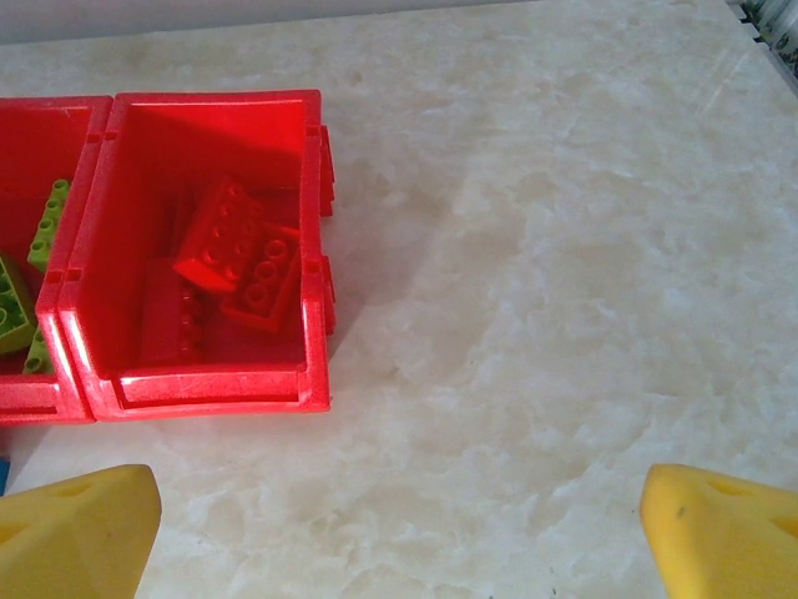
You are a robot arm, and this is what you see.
**Question:** Is it at most 9.7 centimeters in a straight line from the gripper's fingertips to the red studded plastic brick @ (258, 305)?
[A] No
[B] Yes
**Answer:** A

**Question:** Assuming the lime green lego @ (34, 252) stays put, should the lime green brick @ (38, 362) be carried down or up in the picture to reach it?
[A] down
[B] up
**Answer:** B

**Question:** Which way, left or right, should the lime green lego @ (34, 252) be dragged across the image to reach the red studded plastic brick @ (258, 305)?
[A] left
[B] right
**Answer:** B

**Question:** Pick left or right: where is the lime green brick @ (38, 362) relative to the gripper in the picture?
[A] left
[B] right
**Answer:** A

